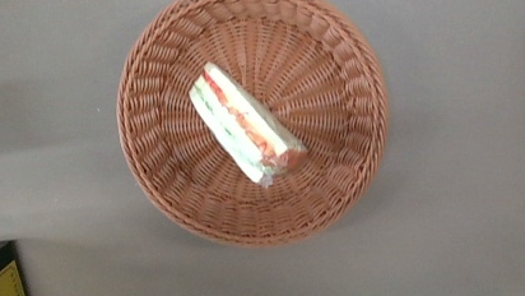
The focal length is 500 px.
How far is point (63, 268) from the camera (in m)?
0.637
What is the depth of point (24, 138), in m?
0.599
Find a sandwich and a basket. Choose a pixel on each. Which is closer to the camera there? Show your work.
Sandwich: pixel (246, 125), depth ≈ 49.8 cm
Basket: pixel (161, 161), depth ≈ 57.4 cm
Depths: 49.8 < 57.4
Closer to the camera: sandwich
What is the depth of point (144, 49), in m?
0.523
